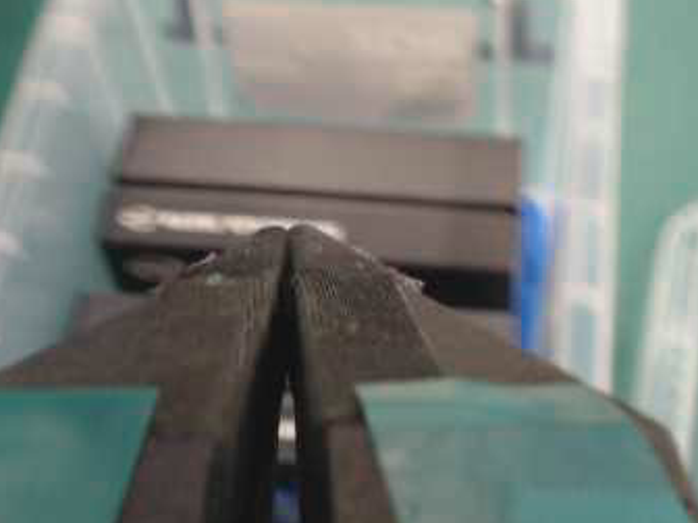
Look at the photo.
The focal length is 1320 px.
Along the optical axis, pixel (416, 81) is offset behind pixel (9, 283) by 10 cm.
Along the optical axis, pixel (690, 123) is offset behind pixel (61, 138) by 18 cm.
The camera sees pixel (246, 75) at a depth of 51 cm.
From the viewpoint of this photo, pixel (90, 274) is 46 cm away.
The estimated depth of pixel (100, 25) from the camera is 46 cm.
